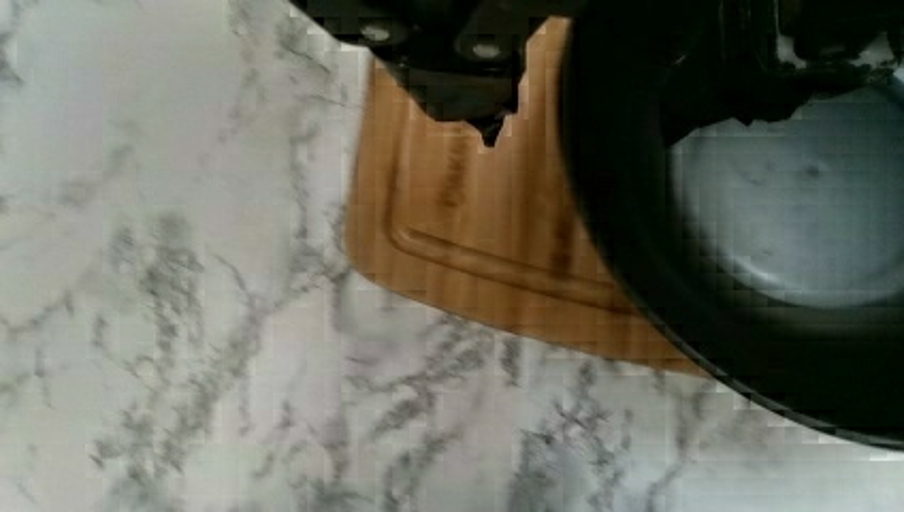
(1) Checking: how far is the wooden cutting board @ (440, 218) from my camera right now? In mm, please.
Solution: 242 mm
